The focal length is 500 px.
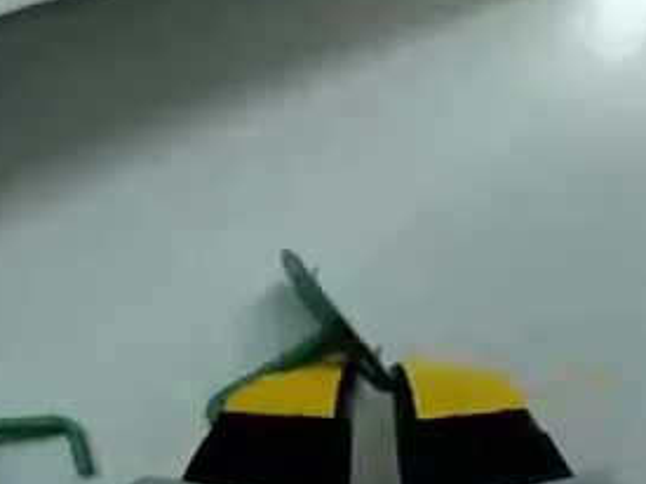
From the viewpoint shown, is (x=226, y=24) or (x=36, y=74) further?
(x=226, y=24)

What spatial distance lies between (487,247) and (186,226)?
103 millimetres

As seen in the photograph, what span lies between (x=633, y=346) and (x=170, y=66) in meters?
0.208

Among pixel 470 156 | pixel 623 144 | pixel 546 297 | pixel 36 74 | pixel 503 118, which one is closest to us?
pixel 36 74

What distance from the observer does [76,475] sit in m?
0.100

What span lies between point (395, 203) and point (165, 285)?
82 mm

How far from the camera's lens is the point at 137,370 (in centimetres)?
11.8

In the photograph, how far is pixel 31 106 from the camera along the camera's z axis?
0.139 metres

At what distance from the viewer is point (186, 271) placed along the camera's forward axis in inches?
5.30

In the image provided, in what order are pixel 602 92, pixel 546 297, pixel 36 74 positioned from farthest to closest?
pixel 602 92 → pixel 546 297 → pixel 36 74

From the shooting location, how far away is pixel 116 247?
0.131 metres

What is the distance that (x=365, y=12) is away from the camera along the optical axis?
0.221 metres

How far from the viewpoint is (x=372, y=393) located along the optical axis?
13.1 cm

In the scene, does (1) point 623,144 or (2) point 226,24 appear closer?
(2) point 226,24

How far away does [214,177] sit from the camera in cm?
15.2

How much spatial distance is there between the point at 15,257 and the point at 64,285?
0.65 inches

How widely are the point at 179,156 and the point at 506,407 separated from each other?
0.384 ft

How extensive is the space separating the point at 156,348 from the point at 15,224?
0.173 feet

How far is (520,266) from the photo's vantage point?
0.174 m

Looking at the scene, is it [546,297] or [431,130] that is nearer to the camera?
[546,297]

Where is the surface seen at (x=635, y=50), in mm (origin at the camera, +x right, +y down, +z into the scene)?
(256, -145, 327)

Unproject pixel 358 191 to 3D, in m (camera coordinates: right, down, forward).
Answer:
(0.012, -0.017, 0.167)

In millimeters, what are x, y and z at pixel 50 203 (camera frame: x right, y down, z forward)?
(-78, -7, 129)
